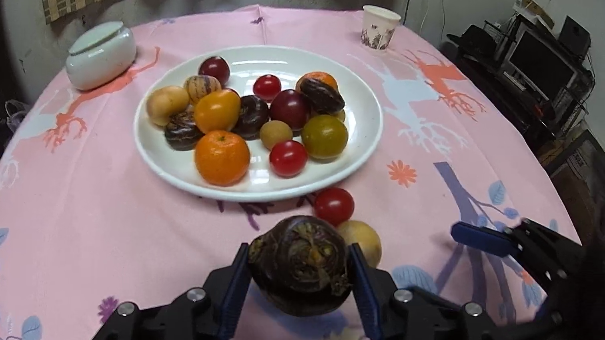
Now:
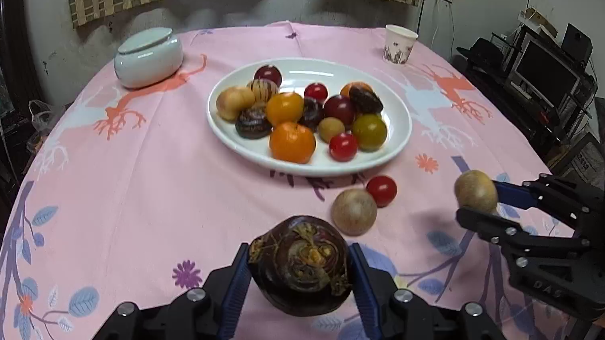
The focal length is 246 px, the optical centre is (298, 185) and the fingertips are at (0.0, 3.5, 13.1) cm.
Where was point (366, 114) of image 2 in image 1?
[321, 114]
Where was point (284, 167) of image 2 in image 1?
[201, 192]
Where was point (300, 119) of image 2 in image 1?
[235, 124]
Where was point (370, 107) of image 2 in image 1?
[325, 105]
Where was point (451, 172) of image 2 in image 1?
[433, 184]
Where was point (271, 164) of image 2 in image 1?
[187, 188]
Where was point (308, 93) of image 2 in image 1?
[256, 88]
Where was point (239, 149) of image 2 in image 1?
[155, 167]
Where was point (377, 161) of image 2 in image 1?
[333, 176]
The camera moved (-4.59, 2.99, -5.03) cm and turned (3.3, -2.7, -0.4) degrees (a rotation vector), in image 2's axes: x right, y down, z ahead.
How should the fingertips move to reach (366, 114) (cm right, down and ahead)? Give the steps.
In image 1: (321, 114)
Lens distortion: too large to triangulate
Depth ≈ 25.6 cm
Right of the camera ≈ 7.5 cm
Down from the camera ≈ -7.8 cm
From the fingertips = (right, down, depth) - fingertips = (7.5, -7.8, 25.6) - (0.0, 3.5, 13.1) = (7.5, -11.3, 12.5) cm
Between the fingers? no
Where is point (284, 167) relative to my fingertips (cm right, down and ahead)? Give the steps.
In image 1: (201, 192)
Lens distortion: small
Without the rotation = (201, 192) rotated by (-3.3, 2.7, 0.4) degrees = (214, 205)
Parallax in x = 214 - 284 = -70 px
Pixels from centre = 214 - 298 = -84 px
Depth = (focal length × move right - pixels from centre × move ahead) / parallax = (246 × (-4.59) - (-84) × (-5.03)) / (-70) = (-1129.14 - 422.52) / (-70) = -1551.66 / (-70) = 22.2 cm
Right of the camera = (x - centre x) × depth / focal length = (284 - 298) × 22.2 / 246 = -1.3 cm
Down from the camera = (y - centre y) × depth / focal length = (167 - 185) × 22.2 / 246 = -1.6 cm
From the fingertips = (right, down, depth) - fingertips = (-1.3, -1.6, 22.2) - (0.0, 3.5, 13.1) = (-1.3, -5.1, 9.1) cm
Between the fingers? no
